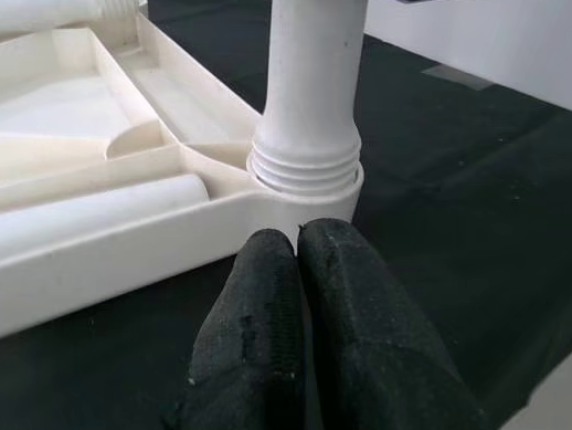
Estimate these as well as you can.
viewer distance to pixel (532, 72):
0.434 metres
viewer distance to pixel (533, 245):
0.259 metres
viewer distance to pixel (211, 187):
0.218 metres
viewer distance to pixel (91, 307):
0.219 metres
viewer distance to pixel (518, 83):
0.448 metres
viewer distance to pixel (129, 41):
0.433 metres
